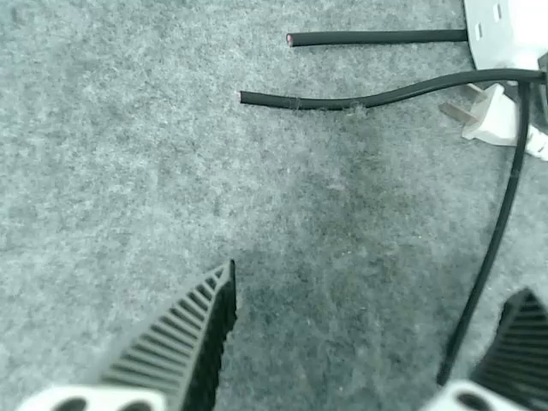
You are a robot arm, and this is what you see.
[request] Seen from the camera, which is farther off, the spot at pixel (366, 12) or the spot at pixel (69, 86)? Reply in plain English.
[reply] My answer is the spot at pixel (366, 12).
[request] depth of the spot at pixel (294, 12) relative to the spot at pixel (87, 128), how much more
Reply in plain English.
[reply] 0.025 meters farther.
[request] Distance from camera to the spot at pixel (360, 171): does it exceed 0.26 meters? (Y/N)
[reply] N
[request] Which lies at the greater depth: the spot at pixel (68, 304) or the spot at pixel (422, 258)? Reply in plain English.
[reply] The spot at pixel (422, 258), I'd say.
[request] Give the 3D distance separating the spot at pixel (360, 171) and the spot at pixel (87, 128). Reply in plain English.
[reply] 0.107 meters or so.
